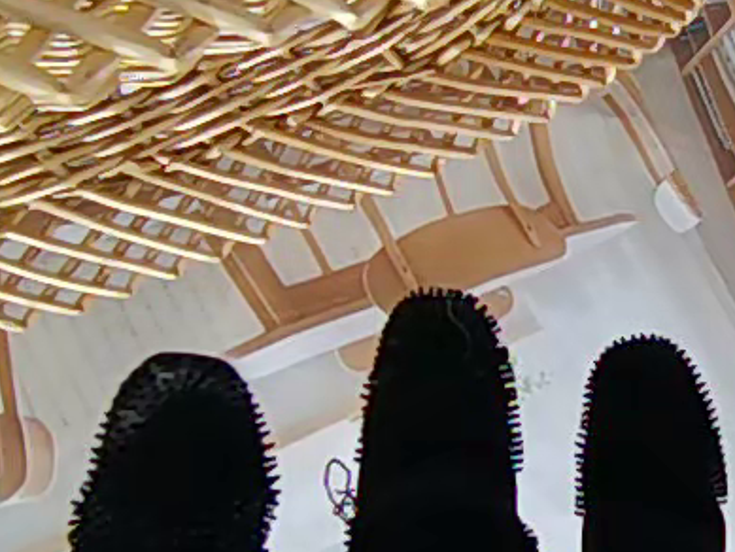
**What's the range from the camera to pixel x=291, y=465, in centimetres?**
68.3

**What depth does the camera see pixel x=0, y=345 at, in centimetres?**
68.4

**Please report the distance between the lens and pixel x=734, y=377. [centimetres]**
84.5

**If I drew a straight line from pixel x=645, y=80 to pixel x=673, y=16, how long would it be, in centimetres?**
67.6

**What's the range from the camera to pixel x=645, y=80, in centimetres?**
92.6

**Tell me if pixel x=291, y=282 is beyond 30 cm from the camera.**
Yes.

